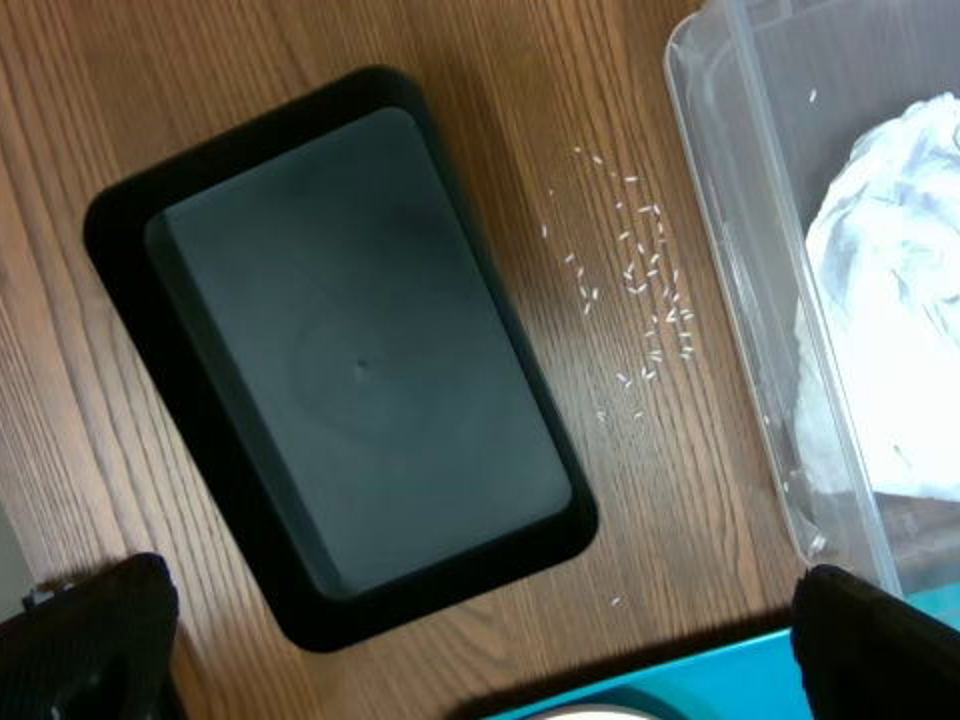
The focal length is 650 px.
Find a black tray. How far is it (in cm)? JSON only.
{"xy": [289, 253], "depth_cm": 36.4}
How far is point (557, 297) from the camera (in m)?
0.37
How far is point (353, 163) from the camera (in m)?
0.35
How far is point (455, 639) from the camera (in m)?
0.40
